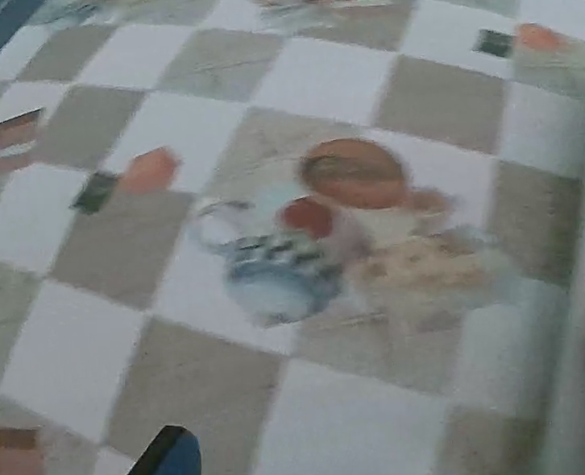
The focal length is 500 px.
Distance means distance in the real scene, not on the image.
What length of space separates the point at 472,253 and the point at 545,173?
0.06m

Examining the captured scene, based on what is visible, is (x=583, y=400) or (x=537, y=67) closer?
(x=583, y=400)

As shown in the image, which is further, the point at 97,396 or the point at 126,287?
the point at 126,287

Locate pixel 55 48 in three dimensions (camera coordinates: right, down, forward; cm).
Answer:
(-18.4, -14.4, 32.6)

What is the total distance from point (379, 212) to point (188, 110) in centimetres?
12.4

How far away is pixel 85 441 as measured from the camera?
7.42 inches

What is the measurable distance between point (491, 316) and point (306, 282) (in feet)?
0.26

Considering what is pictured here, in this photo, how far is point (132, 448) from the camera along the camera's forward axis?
185 millimetres

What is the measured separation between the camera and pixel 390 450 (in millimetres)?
172

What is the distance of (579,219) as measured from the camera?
20.6 cm

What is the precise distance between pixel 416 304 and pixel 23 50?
1.155 feet

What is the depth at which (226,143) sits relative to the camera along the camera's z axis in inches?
9.96

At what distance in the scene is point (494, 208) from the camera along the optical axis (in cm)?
21.6

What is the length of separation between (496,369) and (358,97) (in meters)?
0.16

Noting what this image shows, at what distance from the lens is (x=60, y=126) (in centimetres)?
28.1

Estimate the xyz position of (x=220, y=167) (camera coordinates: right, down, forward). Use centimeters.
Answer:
(-3.7, -3.5, 24.5)

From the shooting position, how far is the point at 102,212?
24.3 cm

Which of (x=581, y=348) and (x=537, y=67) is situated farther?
(x=537, y=67)

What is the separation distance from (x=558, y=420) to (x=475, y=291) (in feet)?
0.21

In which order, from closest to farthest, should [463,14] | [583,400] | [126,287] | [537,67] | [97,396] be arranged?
[583,400]
[97,396]
[126,287]
[537,67]
[463,14]

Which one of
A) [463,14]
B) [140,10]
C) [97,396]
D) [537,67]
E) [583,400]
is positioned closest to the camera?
[583,400]

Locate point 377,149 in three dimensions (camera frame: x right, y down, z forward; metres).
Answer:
(0.041, -0.044, 0.240)

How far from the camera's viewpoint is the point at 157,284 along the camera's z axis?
0.22 meters
